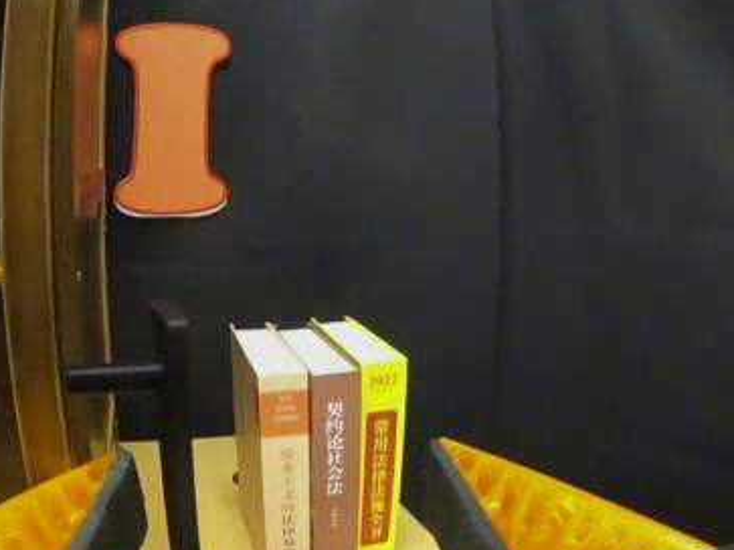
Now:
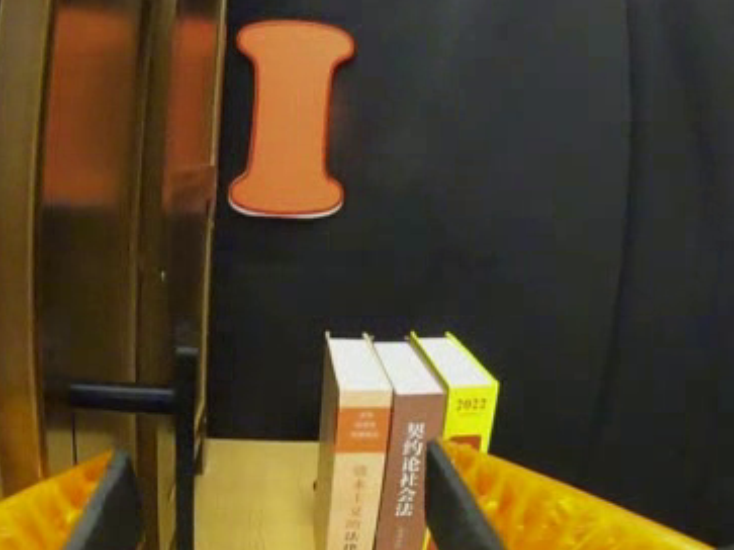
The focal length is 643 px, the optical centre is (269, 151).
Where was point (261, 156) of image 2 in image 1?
[144, 158]
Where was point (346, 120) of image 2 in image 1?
[226, 119]
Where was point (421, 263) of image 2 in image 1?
[307, 254]
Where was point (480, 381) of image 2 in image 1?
[388, 357]
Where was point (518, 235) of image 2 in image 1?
[399, 222]
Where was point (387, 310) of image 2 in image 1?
[277, 300]
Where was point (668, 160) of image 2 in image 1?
[539, 144]
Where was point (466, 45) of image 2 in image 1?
[338, 41]
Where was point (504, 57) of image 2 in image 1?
[375, 52]
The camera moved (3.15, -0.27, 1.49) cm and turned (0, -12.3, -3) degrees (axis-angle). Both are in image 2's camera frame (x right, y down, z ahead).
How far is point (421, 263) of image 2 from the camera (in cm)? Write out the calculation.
Same point in image 1: (307, 254)
Lens distortion: too large to triangulate
Depth: about 98.9 cm
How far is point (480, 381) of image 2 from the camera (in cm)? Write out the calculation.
Same point in image 1: (388, 357)
Lens distortion: too large to triangulate
Depth: about 47.4 cm
